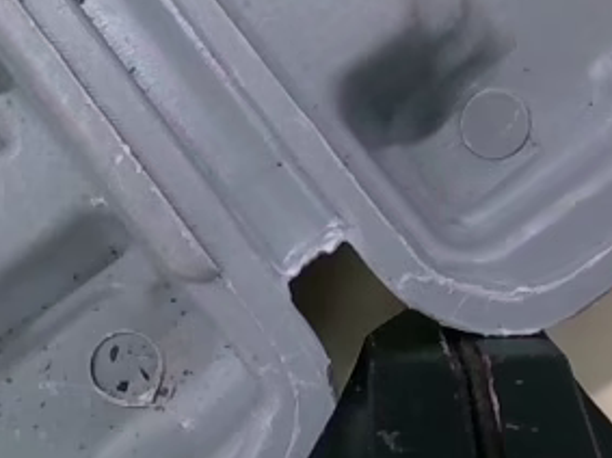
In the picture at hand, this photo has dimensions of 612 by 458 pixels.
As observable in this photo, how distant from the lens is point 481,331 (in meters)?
0.082

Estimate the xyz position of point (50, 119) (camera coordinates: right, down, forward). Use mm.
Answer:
(-25, -11, 87)

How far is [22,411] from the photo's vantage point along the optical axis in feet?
0.336

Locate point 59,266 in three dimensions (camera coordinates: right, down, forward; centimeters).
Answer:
(-2.8, 0.4, 9.7)

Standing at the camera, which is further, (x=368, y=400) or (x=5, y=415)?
(x=5, y=415)

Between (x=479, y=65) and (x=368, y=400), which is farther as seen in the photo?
(x=479, y=65)

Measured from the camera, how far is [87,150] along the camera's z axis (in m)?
0.086

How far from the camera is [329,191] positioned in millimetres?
85

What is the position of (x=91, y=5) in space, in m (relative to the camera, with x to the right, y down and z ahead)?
(-0.021, -0.022, 0.087)

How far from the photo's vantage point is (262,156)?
8.5cm

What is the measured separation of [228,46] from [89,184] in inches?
0.83

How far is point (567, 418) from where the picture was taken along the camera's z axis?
0.228 feet

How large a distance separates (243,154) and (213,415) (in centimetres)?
3.1

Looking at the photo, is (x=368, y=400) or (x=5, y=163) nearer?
(x=368, y=400)

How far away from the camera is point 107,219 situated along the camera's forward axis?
0.310 feet

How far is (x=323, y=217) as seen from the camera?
0.280 feet

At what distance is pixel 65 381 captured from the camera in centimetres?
10.2

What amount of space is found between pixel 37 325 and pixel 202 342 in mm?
20

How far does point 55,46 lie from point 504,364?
54mm
